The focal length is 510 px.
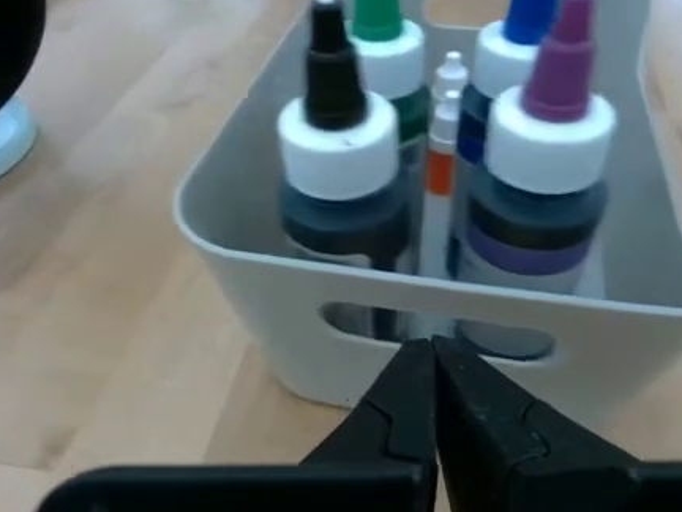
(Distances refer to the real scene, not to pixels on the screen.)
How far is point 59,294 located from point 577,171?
0.212 m

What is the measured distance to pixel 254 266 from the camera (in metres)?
0.121

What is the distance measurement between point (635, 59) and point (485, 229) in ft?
0.426

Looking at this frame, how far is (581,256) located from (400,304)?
0.168ft

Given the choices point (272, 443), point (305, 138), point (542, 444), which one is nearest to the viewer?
point (542, 444)

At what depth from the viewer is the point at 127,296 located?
224mm

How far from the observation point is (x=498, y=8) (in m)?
0.393

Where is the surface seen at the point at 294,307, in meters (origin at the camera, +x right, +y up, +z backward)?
(-0.011, -0.013, -0.130)

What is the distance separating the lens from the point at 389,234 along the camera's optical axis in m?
0.130

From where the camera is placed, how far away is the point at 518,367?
0.128 meters

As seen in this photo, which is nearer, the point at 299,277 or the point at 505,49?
the point at 299,277

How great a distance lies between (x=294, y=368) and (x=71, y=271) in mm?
133

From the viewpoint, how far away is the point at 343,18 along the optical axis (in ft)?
0.361

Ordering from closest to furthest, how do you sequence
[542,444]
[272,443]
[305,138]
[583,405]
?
1. [542,444]
2. [305,138]
3. [583,405]
4. [272,443]

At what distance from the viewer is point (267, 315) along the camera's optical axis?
13.8cm

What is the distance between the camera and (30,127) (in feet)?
1.025

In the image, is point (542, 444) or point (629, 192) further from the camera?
point (629, 192)

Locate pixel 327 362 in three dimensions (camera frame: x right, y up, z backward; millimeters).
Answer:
(-4, -32, -152)

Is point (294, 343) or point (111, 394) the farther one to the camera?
point (111, 394)

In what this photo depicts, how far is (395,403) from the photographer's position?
0.240 ft

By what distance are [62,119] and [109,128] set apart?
0.122 feet

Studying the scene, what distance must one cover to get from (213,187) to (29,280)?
134mm

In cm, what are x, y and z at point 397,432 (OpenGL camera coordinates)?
(0.7, -2.3, -6.5)
